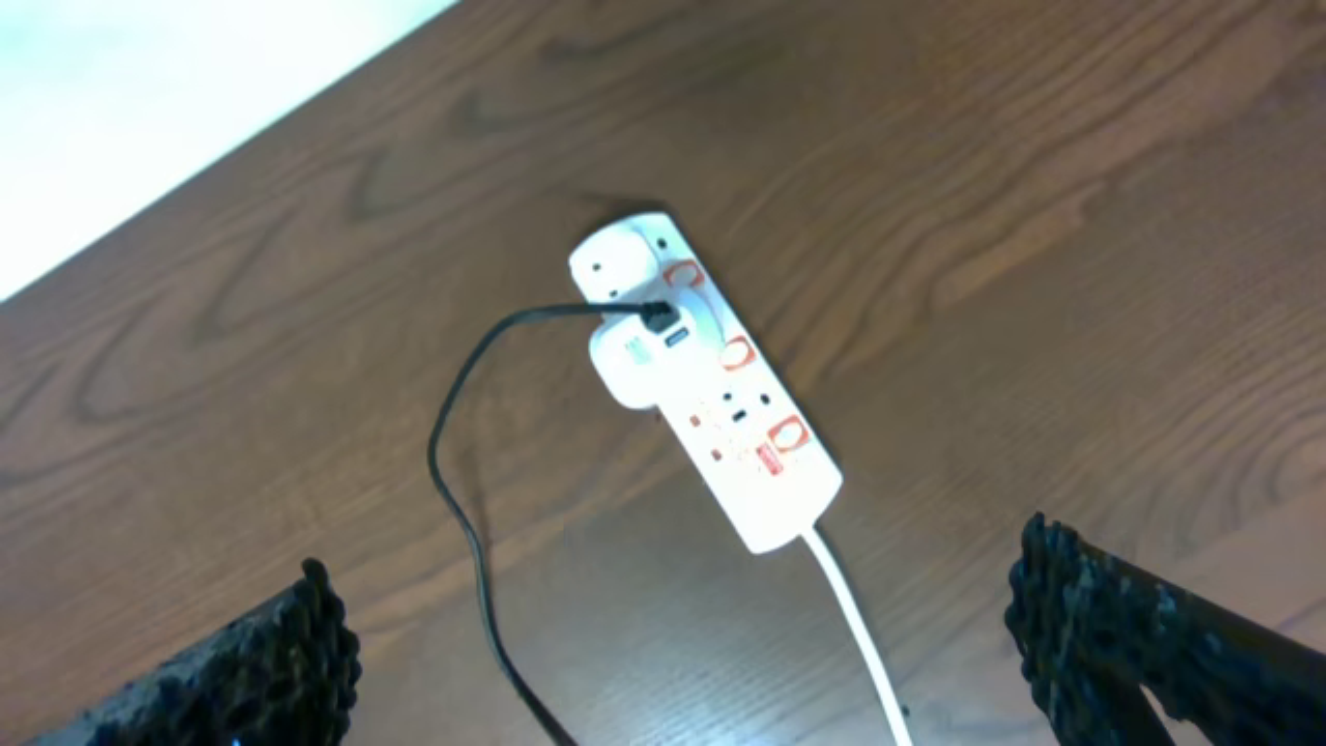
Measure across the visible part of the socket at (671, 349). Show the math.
True size ≈ 20.7 cm
Edge pixels: (595, 235), (797, 538)
Size in pixels = √((797 - 595)² + (538 - 235)²) = 364 px
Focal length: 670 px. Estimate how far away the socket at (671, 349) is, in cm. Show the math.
Depth = focal length · true size / size in pixels = 670 · 20.7 / 364 = 38.1 cm
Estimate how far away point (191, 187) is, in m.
0.474
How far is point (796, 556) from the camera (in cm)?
38.8
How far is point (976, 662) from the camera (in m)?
0.369
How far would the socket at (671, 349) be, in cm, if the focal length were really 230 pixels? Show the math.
Depth = focal length · true size / size in pixels = 230 · 20.7 / 364 = 13.1 cm
